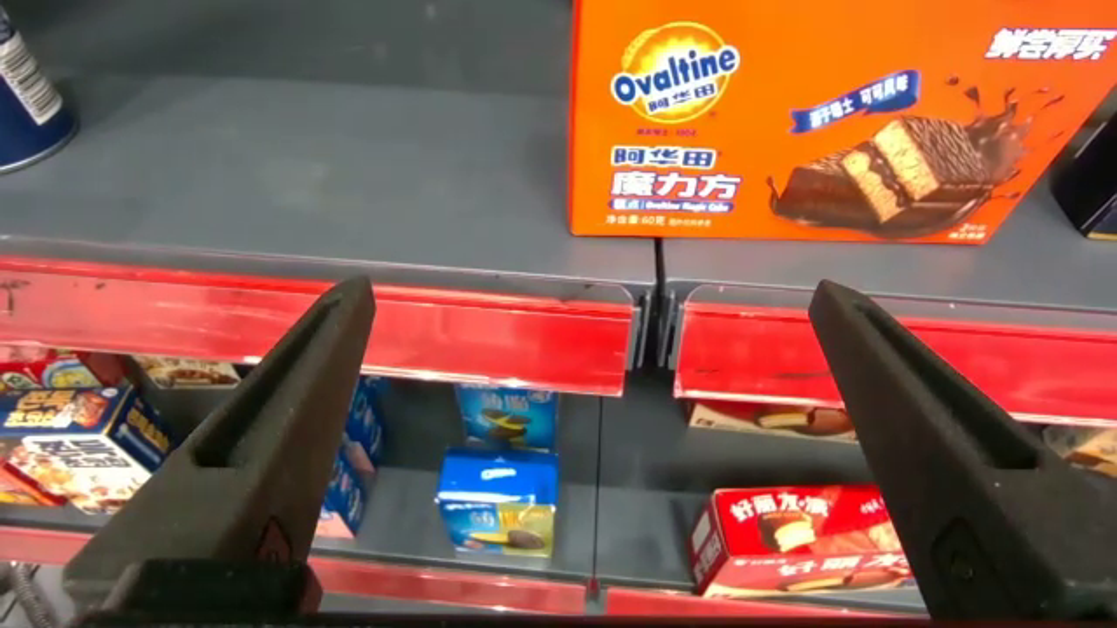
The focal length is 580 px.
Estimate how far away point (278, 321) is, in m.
0.235
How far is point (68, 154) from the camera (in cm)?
27.6
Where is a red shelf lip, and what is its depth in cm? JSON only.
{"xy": [466, 337], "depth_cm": 23.1}
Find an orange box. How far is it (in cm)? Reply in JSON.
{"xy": [786, 121], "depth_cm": 19.8}
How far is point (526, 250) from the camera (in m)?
0.237
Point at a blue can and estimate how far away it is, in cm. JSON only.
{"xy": [37, 119], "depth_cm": 26.3}
